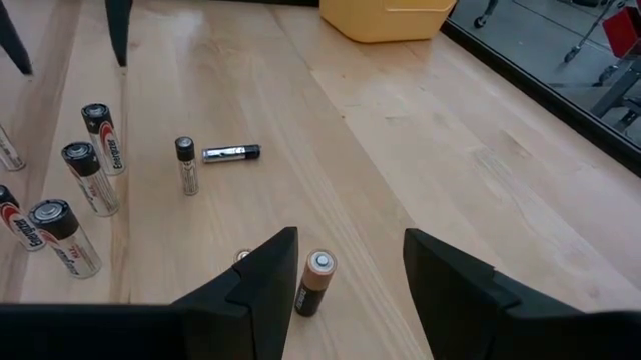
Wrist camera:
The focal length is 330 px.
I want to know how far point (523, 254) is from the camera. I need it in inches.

9.5

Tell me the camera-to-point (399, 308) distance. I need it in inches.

7.6

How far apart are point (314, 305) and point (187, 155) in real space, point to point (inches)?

4.5

